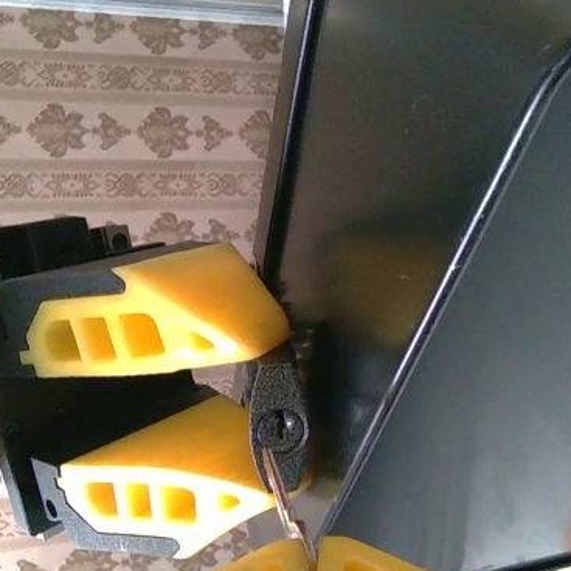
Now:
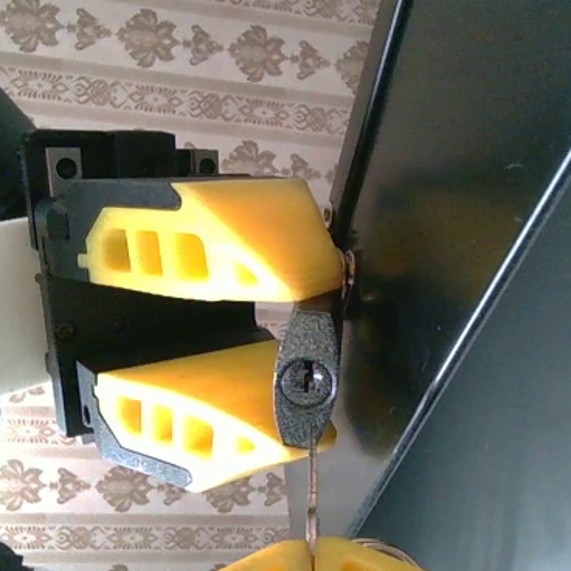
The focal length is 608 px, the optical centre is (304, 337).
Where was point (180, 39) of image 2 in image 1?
[89, 127]
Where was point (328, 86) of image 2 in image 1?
[234, 153]
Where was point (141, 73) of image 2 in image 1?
[55, 163]
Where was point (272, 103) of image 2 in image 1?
[184, 175]
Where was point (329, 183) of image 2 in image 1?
[249, 242]
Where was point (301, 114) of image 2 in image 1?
[213, 181]
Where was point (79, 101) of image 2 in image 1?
out of view
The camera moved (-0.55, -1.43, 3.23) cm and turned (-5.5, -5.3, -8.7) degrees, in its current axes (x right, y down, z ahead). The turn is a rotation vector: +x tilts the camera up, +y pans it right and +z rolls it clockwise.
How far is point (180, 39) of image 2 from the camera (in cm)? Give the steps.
Match in image 1: (89, 127)
Lens distortion: small
Corrected for the turn = (89, 127) rotated by (5.5, 5.3, 8.7) degrees = (182, 39)
Disparity in x = 182 - 180 = 2 px, too small to triangulate
Depth ≈ 74.2 cm
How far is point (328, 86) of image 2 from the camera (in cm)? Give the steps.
Match in image 1: (234, 153)
Lens distortion: small
Corrected for the turn = (234, 153) rotated by (5.5, 5.3, 8.7) degrees = (323, 84)
Disparity in x = 323 - 328 = -5 px, too small to triangulate
Depth ≈ 78.1 cm
